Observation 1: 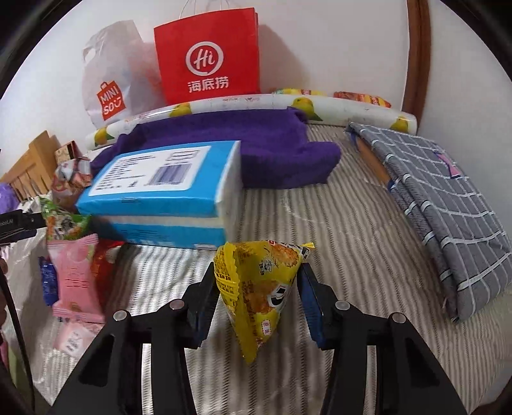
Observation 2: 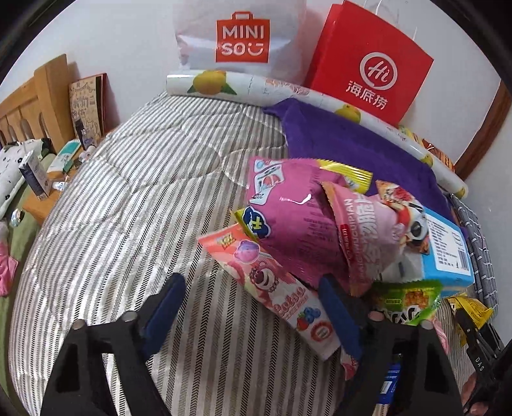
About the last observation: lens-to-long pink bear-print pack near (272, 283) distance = 11.3 centimetres
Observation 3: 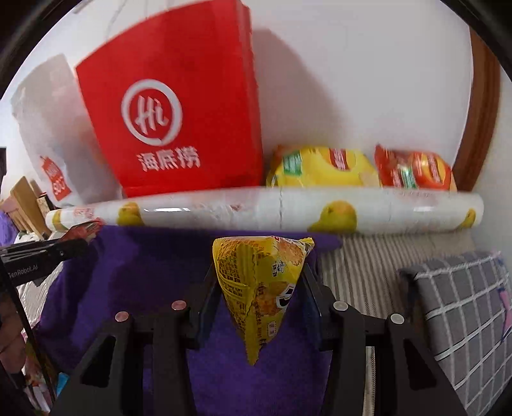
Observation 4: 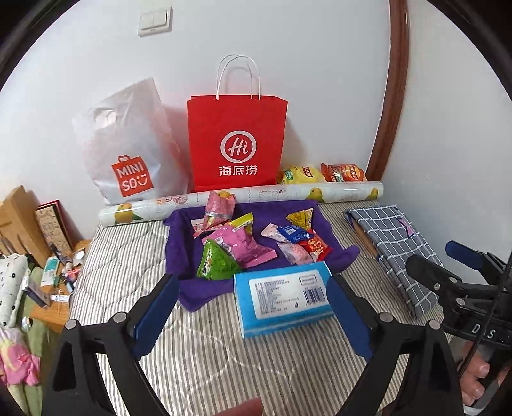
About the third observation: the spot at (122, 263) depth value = 21.1 centimetres
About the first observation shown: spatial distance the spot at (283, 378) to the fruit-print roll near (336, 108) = 42.9 centimetres
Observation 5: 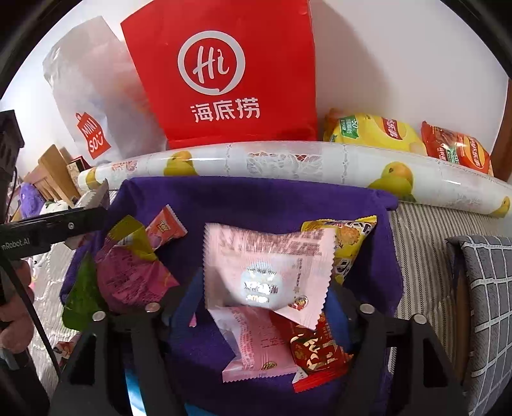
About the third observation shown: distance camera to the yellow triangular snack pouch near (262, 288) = 8.7 centimetres
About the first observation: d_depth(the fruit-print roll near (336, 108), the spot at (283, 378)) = 24.9 centimetres
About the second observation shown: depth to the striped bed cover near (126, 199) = 15.7 centimetres
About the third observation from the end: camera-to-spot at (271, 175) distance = 26.0 centimetres
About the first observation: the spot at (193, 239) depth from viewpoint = 14.6 centimetres
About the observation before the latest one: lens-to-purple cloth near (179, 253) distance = 34.5 centimetres
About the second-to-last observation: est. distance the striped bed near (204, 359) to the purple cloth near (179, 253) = 19.3 centimetres
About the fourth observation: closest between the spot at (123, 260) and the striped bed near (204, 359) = the striped bed near (204, 359)
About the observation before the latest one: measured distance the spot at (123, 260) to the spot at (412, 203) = 91.5 centimetres
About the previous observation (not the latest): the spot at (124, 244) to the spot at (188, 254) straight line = 17.6 centimetres
